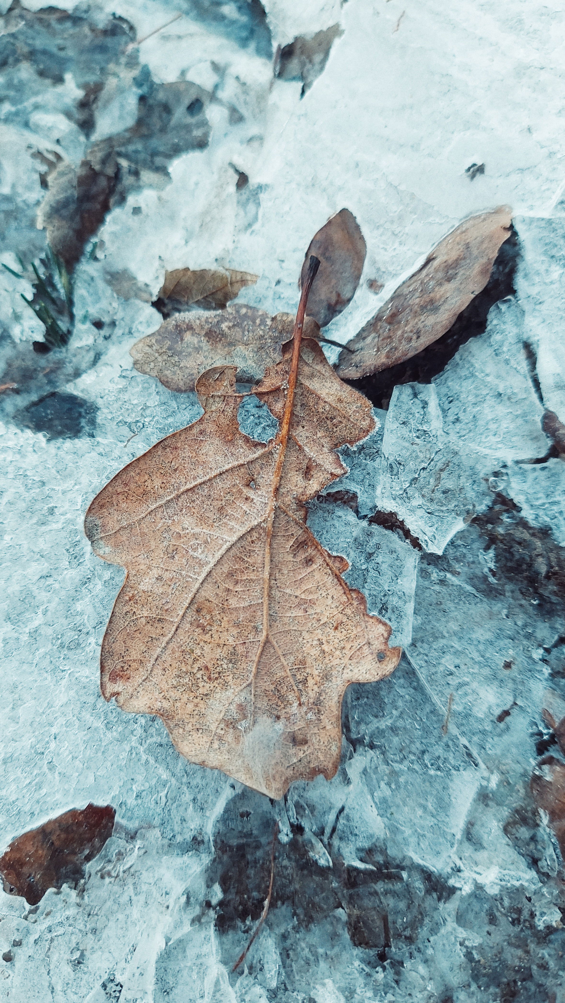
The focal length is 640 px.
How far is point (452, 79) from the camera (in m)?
0.164
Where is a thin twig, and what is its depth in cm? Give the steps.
Location: (266, 902)
Edges: (236, 970), (278, 823)
Size in the image = sqrt((278 - 236)^2 + (970 - 823)^2) = 153 px
Actual size: about 3.3 cm
Distance from the camera = focal length * actual size / size in the image = 640 * 3.3 / 153 = 13.8 cm
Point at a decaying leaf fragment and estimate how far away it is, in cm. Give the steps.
Location: (242, 580)
Edges: (234, 776), (306, 283)
Size in the image = sqrt((306 - 234)^2 + (776 - 283)^2) = 498 px
Actual size: about 10.8 cm
Distance from the camera = focal length * actual size / size in the image = 640 * 10.8 / 498 = 13.9 cm
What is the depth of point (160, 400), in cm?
16.1
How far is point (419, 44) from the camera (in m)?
0.166
